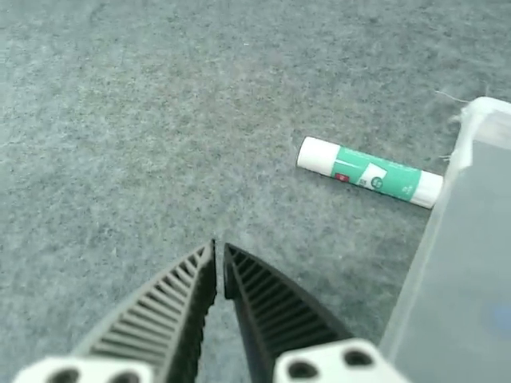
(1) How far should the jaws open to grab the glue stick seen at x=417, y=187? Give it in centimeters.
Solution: 1.9 centimeters
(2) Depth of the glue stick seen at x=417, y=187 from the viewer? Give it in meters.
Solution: 0.203 meters
